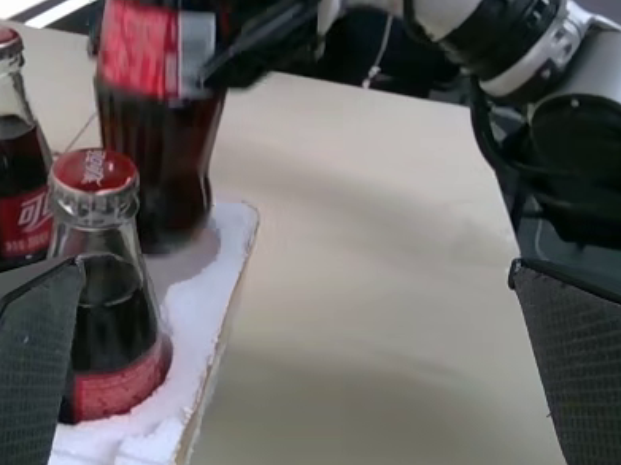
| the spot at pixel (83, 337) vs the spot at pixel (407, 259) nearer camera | spot at pixel (83, 337) |
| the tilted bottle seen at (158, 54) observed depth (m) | 0.242 |
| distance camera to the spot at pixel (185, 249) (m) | 0.301 |
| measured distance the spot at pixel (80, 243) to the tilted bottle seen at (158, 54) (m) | 0.090 |
